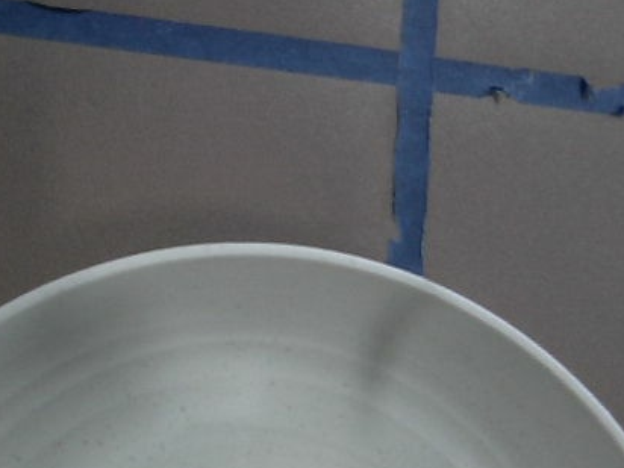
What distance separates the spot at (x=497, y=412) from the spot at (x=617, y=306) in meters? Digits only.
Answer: 0.053
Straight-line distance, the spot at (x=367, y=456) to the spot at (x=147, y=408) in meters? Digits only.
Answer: 0.054
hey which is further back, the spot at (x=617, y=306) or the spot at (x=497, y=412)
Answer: spot at (x=617, y=306)
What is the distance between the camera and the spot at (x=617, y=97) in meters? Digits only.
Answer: 0.210
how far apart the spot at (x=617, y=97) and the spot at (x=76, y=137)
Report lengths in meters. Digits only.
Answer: 0.150
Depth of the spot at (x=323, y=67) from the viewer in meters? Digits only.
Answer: 0.195
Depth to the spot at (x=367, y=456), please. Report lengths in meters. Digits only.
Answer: 0.169
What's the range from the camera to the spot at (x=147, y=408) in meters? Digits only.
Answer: 0.160
